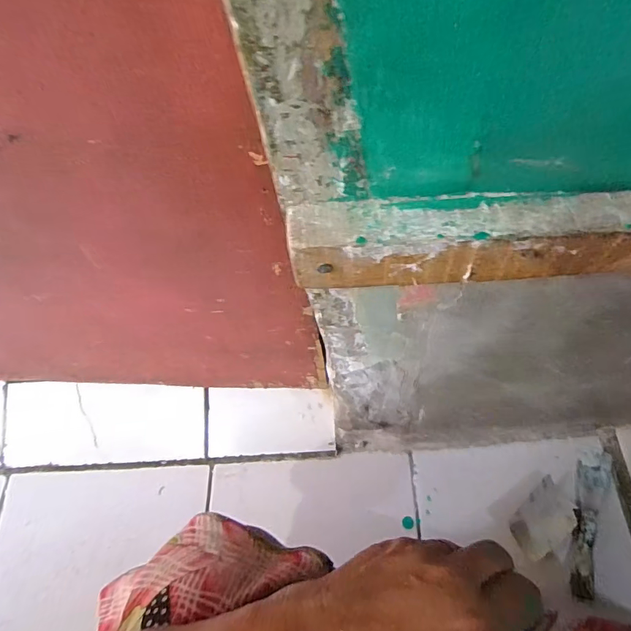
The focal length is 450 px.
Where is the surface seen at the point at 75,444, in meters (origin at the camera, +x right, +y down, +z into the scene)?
(-0.364, 0.200, 0.743)

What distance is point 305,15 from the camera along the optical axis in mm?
153

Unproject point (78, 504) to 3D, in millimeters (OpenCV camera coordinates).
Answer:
(-347, 283, 716)

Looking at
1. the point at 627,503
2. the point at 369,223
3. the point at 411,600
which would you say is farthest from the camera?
the point at 627,503

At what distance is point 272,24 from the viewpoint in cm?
15.7

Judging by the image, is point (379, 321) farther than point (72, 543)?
No

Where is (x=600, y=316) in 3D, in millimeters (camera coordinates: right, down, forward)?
(241, 1, 349)

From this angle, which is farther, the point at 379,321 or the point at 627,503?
the point at 627,503

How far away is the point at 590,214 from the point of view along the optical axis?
8.47 inches

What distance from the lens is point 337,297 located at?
0.32 m

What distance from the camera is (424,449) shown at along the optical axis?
0.67 metres

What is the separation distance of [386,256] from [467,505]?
1.798 ft

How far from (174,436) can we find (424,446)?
415 mm

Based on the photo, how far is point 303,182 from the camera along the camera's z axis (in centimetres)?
22.0

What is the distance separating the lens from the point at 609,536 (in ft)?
1.94

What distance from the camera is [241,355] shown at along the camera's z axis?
57.8cm

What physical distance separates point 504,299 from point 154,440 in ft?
2.09

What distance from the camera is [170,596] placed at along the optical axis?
0.29 metres

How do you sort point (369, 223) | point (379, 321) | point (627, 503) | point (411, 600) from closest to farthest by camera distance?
point (411, 600), point (369, 223), point (379, 321), point (627, 503)

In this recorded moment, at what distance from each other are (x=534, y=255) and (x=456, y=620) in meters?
0.17

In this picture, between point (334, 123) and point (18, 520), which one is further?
point (18, 520)

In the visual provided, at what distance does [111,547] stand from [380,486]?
399 millimetres

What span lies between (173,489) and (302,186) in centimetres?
62.3
